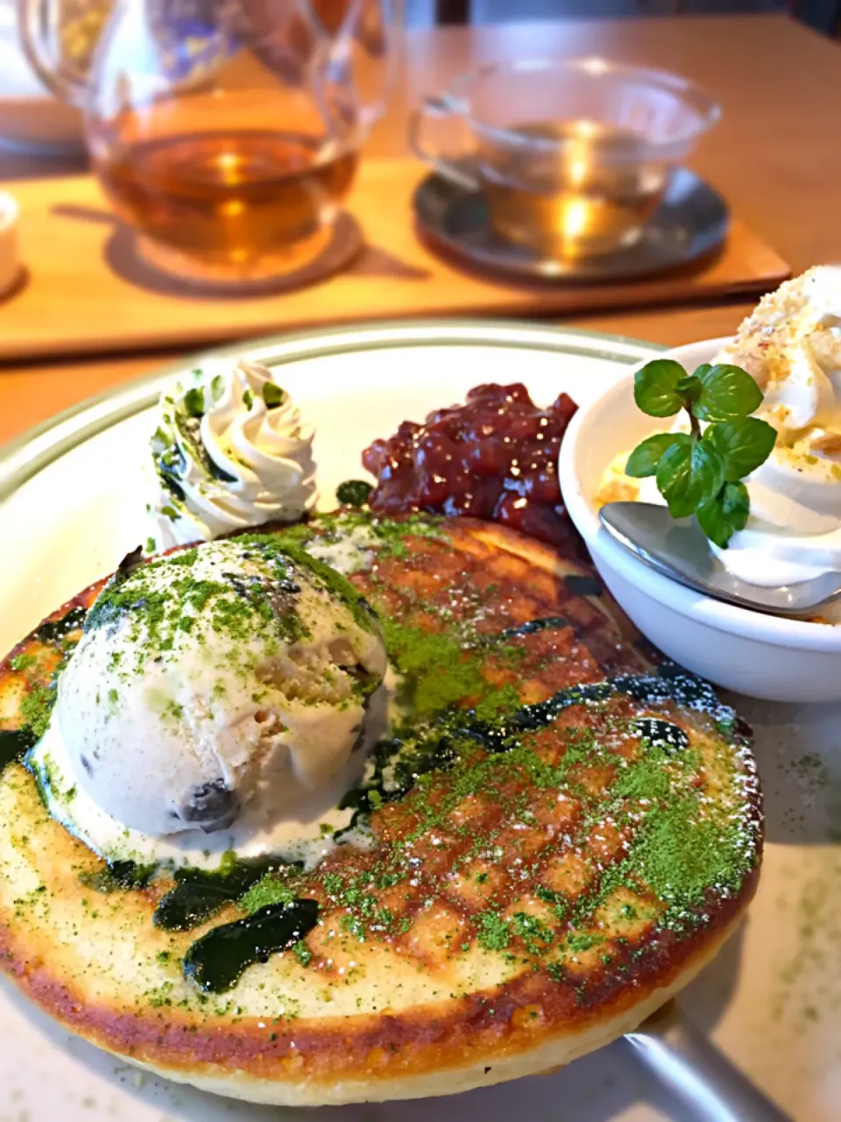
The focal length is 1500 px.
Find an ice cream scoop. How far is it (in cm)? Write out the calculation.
Location: (216, 687)
Opposite edges: (72, 768), (364, 603)
Size in pixels = √((364 − 72)² + (768 − 603)²) = 335 px
True size ≈ 6.6 cm
Depth = focal length × true size ÷ size in pixels = 1500 × 6.6 ÷ 335 = 29.6 cm
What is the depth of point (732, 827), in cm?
29.8
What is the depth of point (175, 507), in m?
0.377
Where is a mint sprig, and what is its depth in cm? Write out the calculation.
Location: (708, 450)
Opposite edges: (679, 363), (724, 547)
Size in pixels = √((724 − 679)² + (547 − 363)²) = 189 px
True size ≈ 4.0 cm
Depth = focal length × true size ÷ size in pixels = 1500 × 4.0 ÷ 189 = 31.7 cm
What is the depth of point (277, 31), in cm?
53.2
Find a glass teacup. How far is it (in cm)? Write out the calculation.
Location: (568, 148)
Opposite edges: (415, 148), (693, 146)
Size in pixels = √((693 − 415)² + (148 − 146)²) = 278 px
True size ≈ 9.7 cm
Depth = focal length × true size ÷ size in pixels = 1500 × 9.7 ÷ 278 = 52.3 cm
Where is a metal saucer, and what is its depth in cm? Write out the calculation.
Location: (649, 255)
Opposite edges: (420, 232), (725, 235)
Size in pixels = √((725 − 420)² + (235 − 232)²) = 305 px
True size ≈ 10.4 cm
Depth = focal length × true size ÷ size in pixels = 1500 × 10.4 ÷ 305 = 51.1 cm
